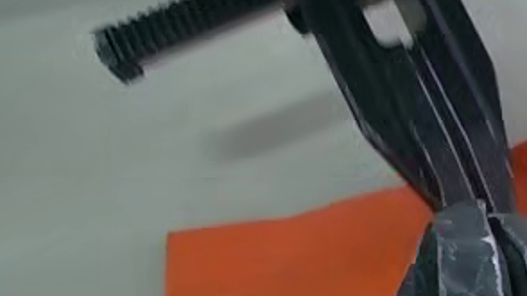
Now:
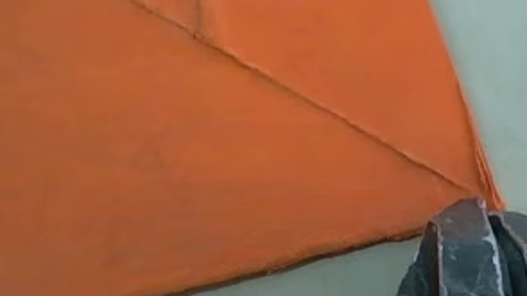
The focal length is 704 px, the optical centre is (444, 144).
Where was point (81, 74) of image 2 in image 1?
out of view
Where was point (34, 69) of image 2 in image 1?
out of view
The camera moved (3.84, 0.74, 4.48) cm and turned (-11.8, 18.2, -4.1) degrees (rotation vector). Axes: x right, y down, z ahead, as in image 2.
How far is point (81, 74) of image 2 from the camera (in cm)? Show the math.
Same point in image 1: out of view, so can't triangulate
Estimated depth ≈ 11.7 cm
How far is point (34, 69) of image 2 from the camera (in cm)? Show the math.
Same point in image 1: out of view, so can't triangulate
Estimated depth ≈ 11.7 cm
